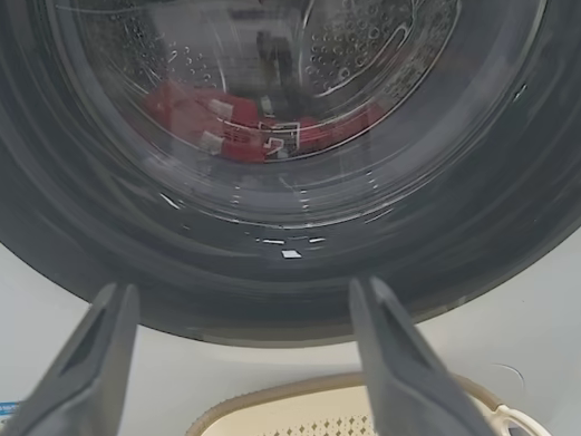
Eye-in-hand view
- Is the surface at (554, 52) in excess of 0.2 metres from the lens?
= yes
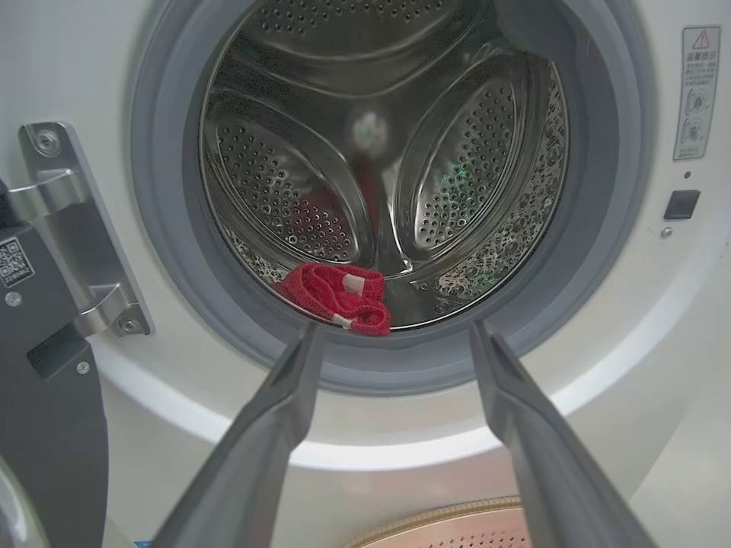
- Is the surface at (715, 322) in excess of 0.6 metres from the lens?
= no
